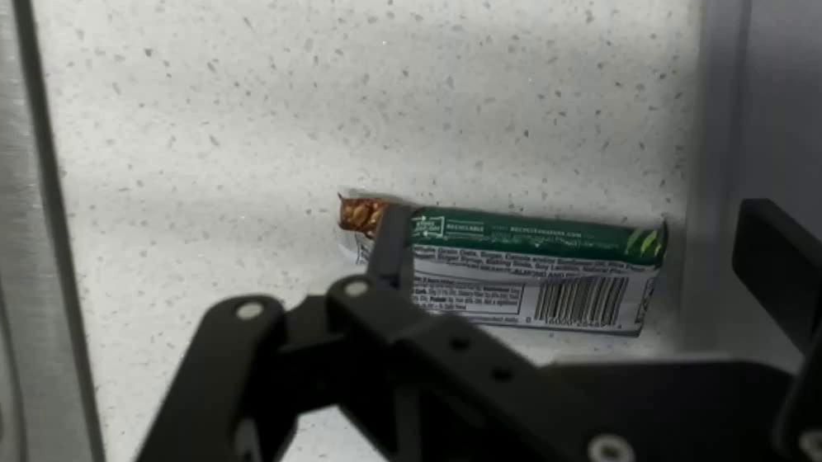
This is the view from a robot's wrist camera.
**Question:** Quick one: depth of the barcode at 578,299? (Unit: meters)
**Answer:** Roughly 0.227 meters.

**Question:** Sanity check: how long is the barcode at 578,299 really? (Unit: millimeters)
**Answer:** I'd guess 32 millimeters.

